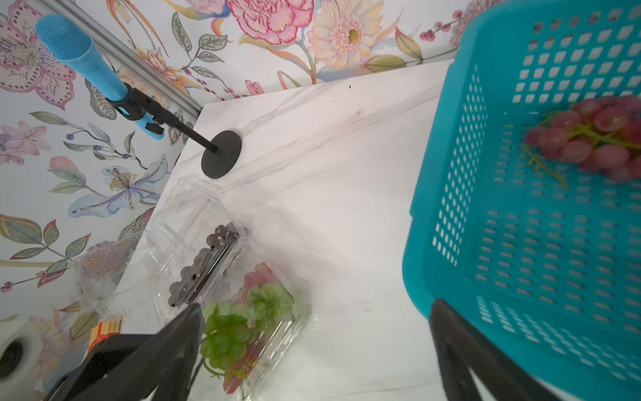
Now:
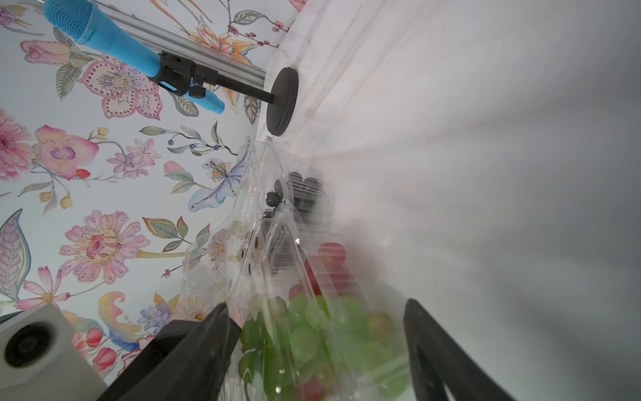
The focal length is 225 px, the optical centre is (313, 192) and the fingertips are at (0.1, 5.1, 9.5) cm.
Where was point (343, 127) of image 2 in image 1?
[274, 205]
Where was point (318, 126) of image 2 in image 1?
[254, 193]
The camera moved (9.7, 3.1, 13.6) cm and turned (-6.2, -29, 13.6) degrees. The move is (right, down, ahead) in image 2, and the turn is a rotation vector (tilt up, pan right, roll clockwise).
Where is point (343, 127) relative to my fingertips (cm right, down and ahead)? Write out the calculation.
Match in image 1: (274, 205)
Lens distortion: small
Corrected for the turn = (274, 205) rotated by (6.2, 29, -13.6) degrees = (392, 175)
Parallax in x = 392 - 343 = 49 px
Pixels from centre = 392 - 313 = 79 px
Depth = (focal length * move right - pixels from centre * move ahead) / parallax = (225 * 9.7 - 79 * 13.6) / 49 = (2182.5 - 1074.4) / 49 = 1108.1 / 49 = 22.6 cm
Right of the camera ≈ 3.1 cm
Down from the camera ≈ -6.1 cm
From the fingertips = (right, down, depth) - fingertips = (3.1, -6.1, 22.6) - (0.1, 5.1, 9.5) = (3.0, -11.2, 13.1) cm
Between the fingers? no
